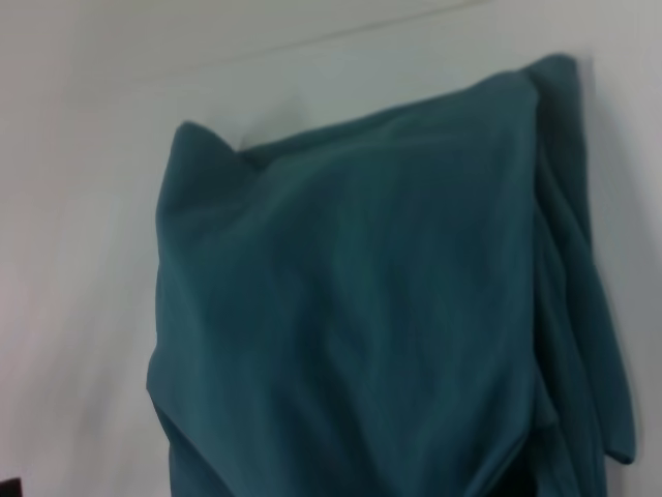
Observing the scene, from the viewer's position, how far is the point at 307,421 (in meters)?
0.258

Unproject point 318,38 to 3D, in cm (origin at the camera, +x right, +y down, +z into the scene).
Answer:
(-1.3, -14.3, 42.4)

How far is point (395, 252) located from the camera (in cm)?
27.1

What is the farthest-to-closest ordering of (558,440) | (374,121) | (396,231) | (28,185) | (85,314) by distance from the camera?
1. (28,185)
2. (85,314)
3. (374,121)
4. (396,231)
5. (558,440)

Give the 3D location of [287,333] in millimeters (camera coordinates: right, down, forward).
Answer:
(-22, 36, 274)

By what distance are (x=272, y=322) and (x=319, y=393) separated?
0.038 m

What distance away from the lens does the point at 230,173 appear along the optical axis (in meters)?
0.374

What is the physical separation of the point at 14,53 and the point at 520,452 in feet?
2.284

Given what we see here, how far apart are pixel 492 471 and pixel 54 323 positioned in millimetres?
385

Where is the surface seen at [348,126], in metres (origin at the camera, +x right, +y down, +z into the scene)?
(0.006, -0.074, 0.375)

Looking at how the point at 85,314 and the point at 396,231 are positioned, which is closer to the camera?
the point at 396,231

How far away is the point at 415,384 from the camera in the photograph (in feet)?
0.809

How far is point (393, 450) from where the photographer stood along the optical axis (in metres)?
0.244

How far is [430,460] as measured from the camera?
234mm

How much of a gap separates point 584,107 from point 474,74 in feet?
0.217

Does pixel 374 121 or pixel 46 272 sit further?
pixel 46 272

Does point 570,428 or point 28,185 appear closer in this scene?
point 570,428

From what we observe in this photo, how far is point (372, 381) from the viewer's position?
256 mm

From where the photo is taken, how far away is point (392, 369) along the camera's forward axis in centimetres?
25.3

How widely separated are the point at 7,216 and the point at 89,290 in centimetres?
17.4

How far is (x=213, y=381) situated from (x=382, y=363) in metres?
0.079

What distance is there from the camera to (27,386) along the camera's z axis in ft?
1.596

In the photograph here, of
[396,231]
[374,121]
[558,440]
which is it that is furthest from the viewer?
[374,121]
